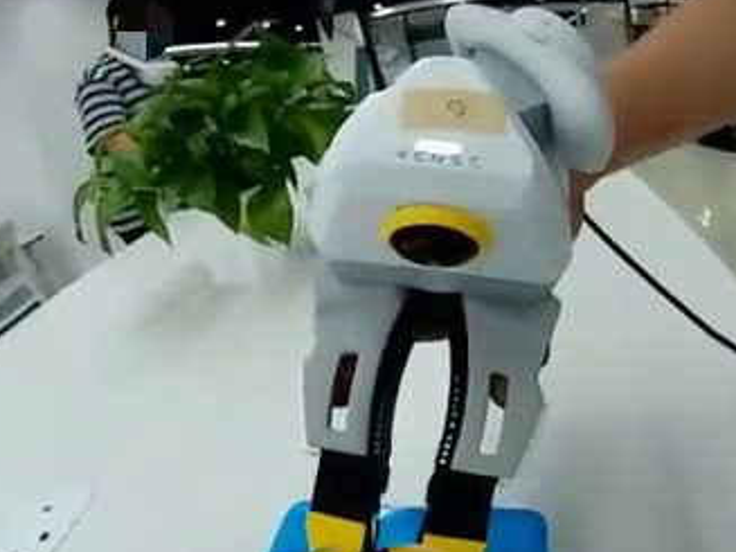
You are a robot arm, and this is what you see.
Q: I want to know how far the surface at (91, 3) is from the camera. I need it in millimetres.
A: Measured from the camera, the surface at (91, 3) is 2662mm away.
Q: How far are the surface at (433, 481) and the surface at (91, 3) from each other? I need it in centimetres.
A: A straight line from the surface at (433, 481) to the surface at (91, 3) would be 389.4cm long.
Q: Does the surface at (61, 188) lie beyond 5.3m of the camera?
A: nope
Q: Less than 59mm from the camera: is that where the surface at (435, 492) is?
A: nope
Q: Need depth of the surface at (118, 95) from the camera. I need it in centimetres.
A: Seen from the camera, the surface at (118, 95) lies at a depth of 123.9cm.
